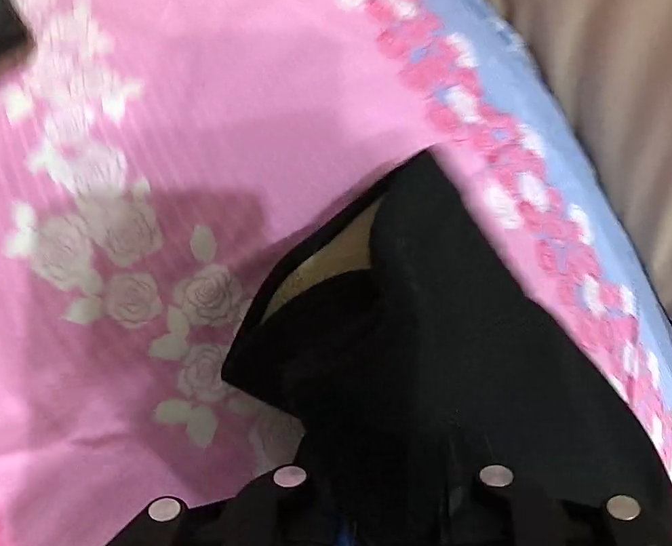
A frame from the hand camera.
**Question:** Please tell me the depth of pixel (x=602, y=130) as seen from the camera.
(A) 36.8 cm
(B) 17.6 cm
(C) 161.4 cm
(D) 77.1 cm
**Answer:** (A) 36.8 cm

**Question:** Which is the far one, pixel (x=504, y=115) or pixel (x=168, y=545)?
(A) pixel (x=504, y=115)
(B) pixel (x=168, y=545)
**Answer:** (A) pixel (x=504, y=115)

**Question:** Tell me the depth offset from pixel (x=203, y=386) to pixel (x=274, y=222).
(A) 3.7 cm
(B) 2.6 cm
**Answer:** (A) 3.7 cm

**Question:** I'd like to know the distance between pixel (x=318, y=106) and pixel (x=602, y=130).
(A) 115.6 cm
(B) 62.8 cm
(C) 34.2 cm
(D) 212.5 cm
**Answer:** (C) 34.2 cm

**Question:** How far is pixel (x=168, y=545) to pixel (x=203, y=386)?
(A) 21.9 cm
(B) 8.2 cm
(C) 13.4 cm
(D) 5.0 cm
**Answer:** (B) 8.2 cm

